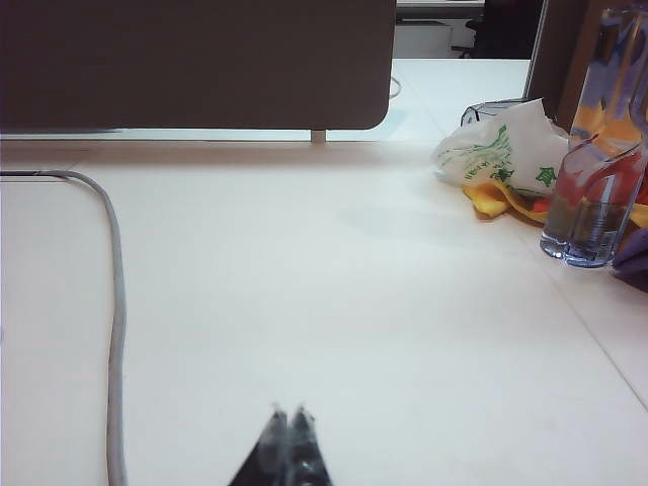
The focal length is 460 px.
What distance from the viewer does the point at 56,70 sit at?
616 millimetres

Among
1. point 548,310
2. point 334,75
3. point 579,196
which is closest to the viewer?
point 548,310

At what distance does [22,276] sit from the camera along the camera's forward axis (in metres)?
0.39

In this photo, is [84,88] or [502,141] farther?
[84,88]

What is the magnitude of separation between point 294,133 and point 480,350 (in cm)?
50.5

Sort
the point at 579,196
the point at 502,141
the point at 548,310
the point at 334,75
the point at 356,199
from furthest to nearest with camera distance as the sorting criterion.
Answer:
1. the point at 334,75
2. the point at 356,199
3. the point at 502,141
4. the point at 579,196
5. the point at 548,310

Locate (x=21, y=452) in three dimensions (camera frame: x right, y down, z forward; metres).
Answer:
(-0.168, 0.115, 0.250)

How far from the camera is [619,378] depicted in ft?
0.97

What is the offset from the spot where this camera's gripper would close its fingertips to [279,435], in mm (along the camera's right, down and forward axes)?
(-19, 72, 163)

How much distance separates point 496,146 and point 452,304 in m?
0.20

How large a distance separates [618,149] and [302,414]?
0.31m

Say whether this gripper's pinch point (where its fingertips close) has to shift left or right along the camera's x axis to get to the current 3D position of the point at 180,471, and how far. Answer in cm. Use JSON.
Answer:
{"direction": "left", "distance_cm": 6.9}

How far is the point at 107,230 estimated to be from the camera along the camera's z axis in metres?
0.46

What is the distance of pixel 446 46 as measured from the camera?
4535mm

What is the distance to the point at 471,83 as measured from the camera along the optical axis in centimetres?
103.7

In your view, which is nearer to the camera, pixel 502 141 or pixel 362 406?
pixel 362 406

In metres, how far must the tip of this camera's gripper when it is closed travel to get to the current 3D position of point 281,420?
0.19

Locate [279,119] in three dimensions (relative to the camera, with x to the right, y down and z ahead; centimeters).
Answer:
(-7.1, -17.3, 65.4)

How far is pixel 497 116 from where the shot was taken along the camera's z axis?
46.0 centimetres

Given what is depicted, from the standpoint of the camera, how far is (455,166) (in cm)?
53.0

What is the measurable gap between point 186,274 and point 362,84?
1.211 ft

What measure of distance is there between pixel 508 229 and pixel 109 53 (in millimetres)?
538

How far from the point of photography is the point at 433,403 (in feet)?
0.92

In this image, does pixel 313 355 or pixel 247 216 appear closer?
pixel 313 355

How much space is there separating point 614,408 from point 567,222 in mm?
176

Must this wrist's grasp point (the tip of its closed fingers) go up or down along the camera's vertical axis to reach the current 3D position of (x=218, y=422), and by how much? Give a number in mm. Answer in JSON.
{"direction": "down", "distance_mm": 68}

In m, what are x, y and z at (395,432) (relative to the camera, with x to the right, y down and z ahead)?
(0.037, 0.108, 0.262)
